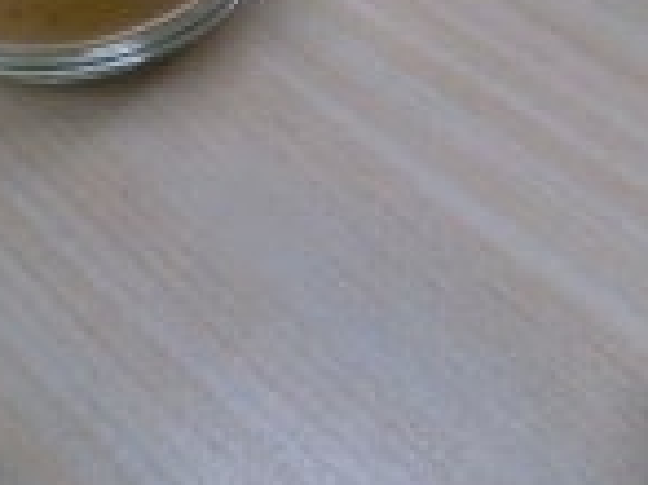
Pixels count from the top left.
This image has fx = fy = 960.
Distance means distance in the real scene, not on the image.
the point at (138, 469) → the point at (77, 81) length ... 3 inches.
closest to lens, the point at (297, 275) or the point at (390, 2) ... The point at (297, 275).
distance the point at (390, 2) to the point at (297, 275) ... 2 inches.
farther target (the point at (138, 469), the point at (266, 160)) ... The point at (266, 160).
the point at (77, 81) depth from viewpoint ... 6 inches.
camera depth of the point at (174, 337) ... 6 inches.
